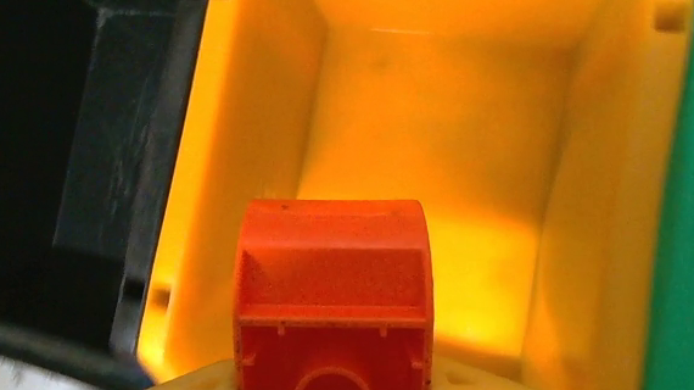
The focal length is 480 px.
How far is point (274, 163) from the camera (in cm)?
17.3
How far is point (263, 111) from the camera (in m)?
0.157
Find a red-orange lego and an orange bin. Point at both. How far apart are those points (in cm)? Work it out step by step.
Red-orange lego: at (335, 304), depth ≈ 7.1 cm
Orange bin: at (479, 65), depth ≈ 18.8 cm
Difference in the image plane ≈ 9.1 cm
Depth difference = 18.8 - 7.1 = 11.7 cm
Total distance = √(difference in the image plane² + depth difference²) = √(9.1² + 11.7²) = 14.8 cm
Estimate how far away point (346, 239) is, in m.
0.070
